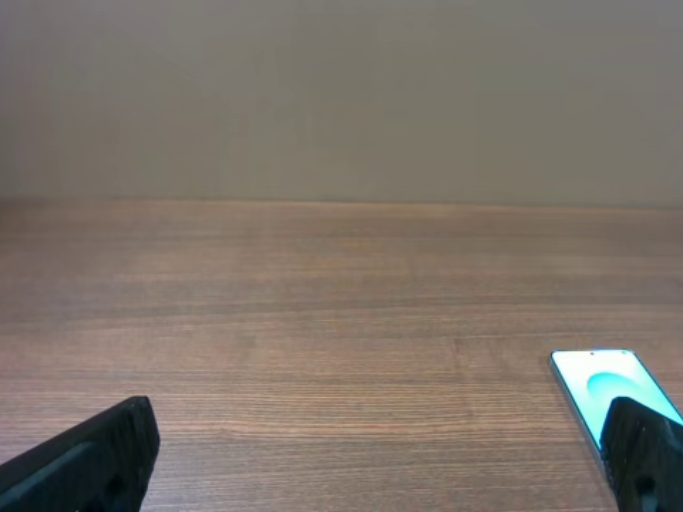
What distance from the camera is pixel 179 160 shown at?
2.046 ft

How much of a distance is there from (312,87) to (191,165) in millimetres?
193

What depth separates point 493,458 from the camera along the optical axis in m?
0.280

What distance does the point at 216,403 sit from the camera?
32.9 cm

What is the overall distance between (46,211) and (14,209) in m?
0.041

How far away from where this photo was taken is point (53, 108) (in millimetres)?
600

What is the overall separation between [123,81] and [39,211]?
0.652 feet

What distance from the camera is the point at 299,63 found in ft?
1.816

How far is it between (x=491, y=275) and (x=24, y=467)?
446 millimetres

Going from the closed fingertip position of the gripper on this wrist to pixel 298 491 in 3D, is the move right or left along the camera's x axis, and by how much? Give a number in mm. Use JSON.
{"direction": "left", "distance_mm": 33}

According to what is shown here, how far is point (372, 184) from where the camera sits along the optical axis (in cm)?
62.5

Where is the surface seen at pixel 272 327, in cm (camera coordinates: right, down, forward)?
(-5.8, 6.1, 40.1)

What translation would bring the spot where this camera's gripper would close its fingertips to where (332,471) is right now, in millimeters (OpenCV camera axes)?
(-13, 96, 183)

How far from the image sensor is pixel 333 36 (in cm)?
53.7

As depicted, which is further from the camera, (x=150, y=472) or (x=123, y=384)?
(x=123, y=384)

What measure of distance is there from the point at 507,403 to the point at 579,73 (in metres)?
0.432

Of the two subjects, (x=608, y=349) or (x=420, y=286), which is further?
(x=420, y=286)

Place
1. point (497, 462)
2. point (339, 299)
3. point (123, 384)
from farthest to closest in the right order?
point (339, 299) > point (123, 384) > point (497, 462)

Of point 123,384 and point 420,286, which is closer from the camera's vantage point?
point 123,384

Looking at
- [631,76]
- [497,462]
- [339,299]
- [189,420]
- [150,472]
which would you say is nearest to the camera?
[150,472]

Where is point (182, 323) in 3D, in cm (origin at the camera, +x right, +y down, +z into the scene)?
(-13.4, 5.8, 40.8)

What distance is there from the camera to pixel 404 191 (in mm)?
628

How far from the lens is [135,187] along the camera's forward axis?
0.646 metres

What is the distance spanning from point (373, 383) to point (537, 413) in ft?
0.385

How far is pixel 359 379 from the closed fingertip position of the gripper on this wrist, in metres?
0.256

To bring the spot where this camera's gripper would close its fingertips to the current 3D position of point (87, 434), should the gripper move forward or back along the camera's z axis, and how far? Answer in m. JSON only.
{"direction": "back", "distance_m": 0.017}

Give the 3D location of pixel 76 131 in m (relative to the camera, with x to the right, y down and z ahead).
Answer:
(-0.333, -0.157, 0.613)
